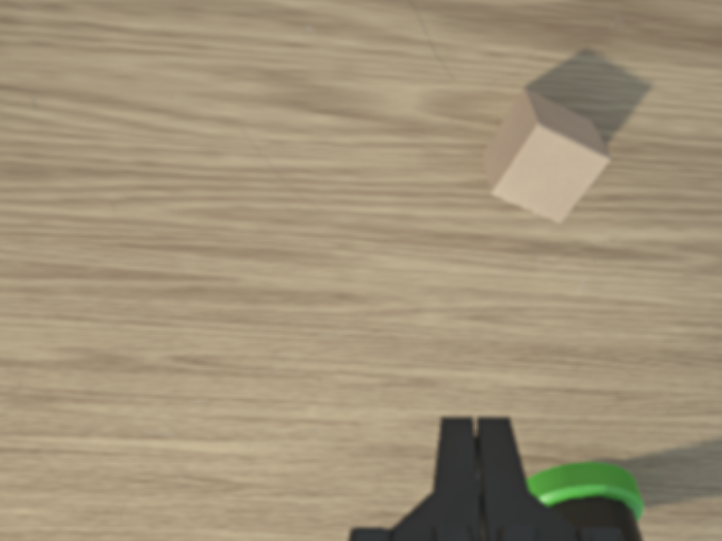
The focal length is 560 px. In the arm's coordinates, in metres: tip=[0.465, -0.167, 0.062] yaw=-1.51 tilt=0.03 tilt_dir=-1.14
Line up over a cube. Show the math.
Cube: pixel (543, 155)
Where the gripper would land: (442, 139)
Offset right in the picture ~ 0.034 m
Offset up in the picture ~ 0.010 m (as if seen from straight overhead; perspective puts the point's pixel below the landing spot)
Picture right, in the arm's axes = (cos(yaw), sin(yaw)) = (cos(-1.51), sin(-1.51)) = (0.061, -0.998)
Picture up, in the arm's axes = (-sin(yaw), cos(yaw)) = (0.998, 0.061)
Move = offset right * picture right + offset up * picture up = 0.034 * (0.061, -0.998) + 0.010 * (0.998, 0.061) = (0.012, -0.033) m
New position = tip + move = (0.465, -0.167) + (0.012, -0.033) = (0.477, -0.200) m
Length of the move = sqrt(0.012**2 + (-0.033)**2) = 0.035 m
Already lined up (within 0.02 m)? 0.035 >= 0.02, so no
